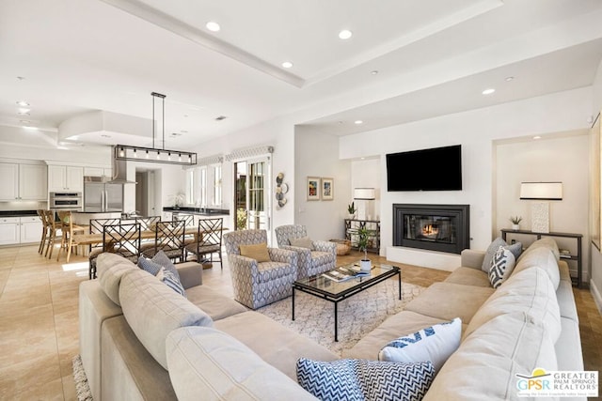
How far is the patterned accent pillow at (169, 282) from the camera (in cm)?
208.4
